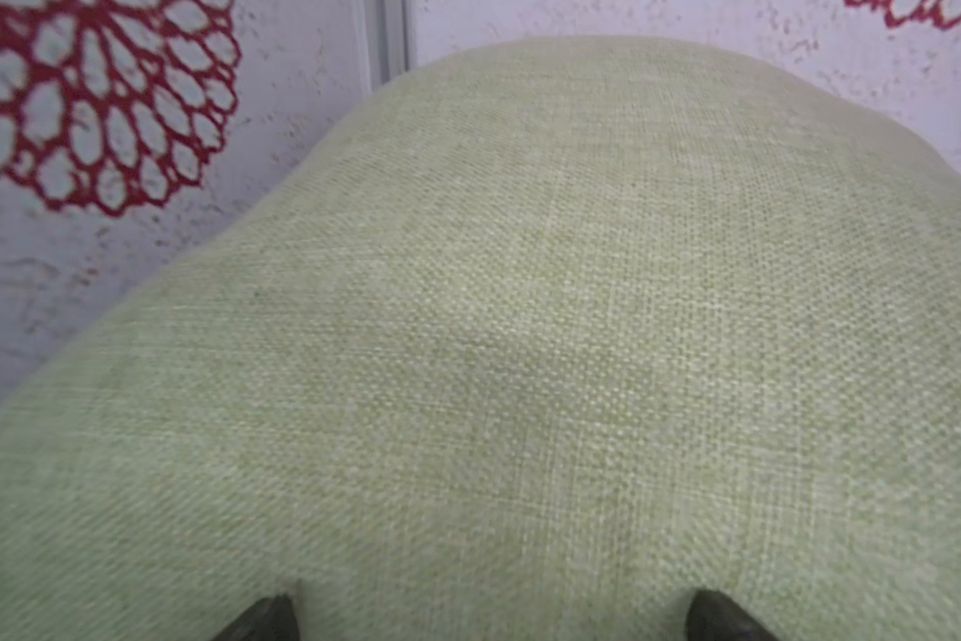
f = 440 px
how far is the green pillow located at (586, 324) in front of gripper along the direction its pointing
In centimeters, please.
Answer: The green pillow located at (586, 324) is 3.9 cm ahead.
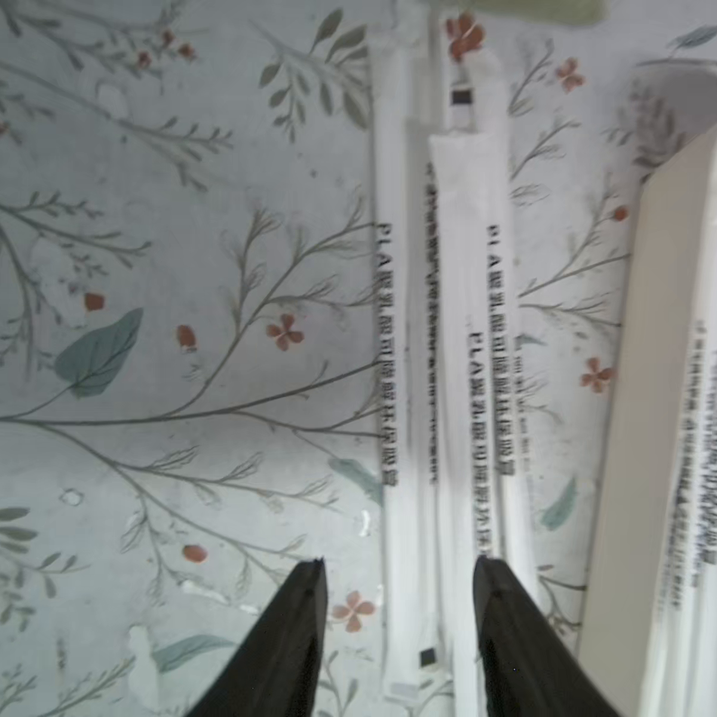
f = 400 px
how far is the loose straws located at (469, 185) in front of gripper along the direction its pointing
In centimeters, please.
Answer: The loose straws located at (469, 185) is 9.4 cm ahead.
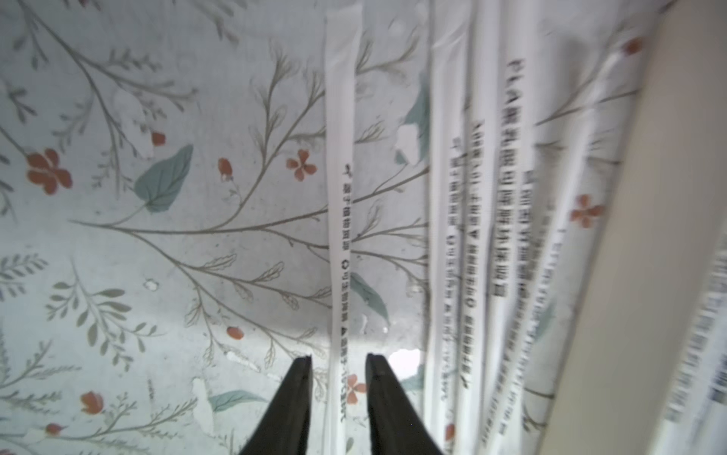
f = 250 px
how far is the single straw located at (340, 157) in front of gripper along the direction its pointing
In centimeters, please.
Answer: The single straw located at (340, 157) is 4.3 cm ahead.
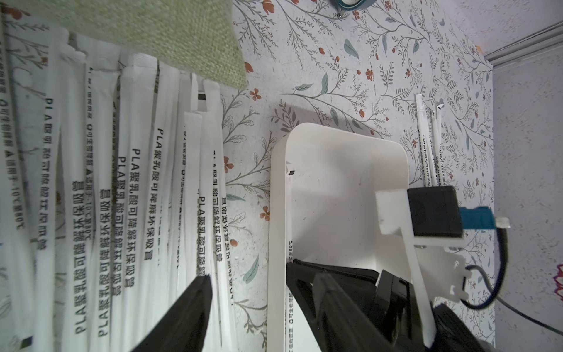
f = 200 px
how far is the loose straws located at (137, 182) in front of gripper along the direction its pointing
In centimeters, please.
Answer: The loose straws located at (137, 182) is 6.4 cm ahead.
